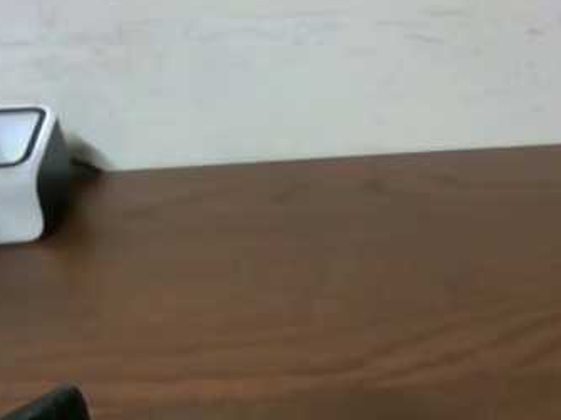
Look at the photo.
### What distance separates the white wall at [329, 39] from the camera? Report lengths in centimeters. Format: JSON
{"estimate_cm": 54.3}

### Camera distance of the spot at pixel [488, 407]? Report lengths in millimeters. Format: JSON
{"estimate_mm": 286}

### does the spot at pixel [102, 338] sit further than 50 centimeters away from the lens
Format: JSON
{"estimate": false}

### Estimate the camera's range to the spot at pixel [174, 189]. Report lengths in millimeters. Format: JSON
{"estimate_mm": 572}

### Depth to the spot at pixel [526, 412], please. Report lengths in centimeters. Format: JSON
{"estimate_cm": 27.8}

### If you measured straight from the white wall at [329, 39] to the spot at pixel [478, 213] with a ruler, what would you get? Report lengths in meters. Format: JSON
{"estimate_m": 0.225}

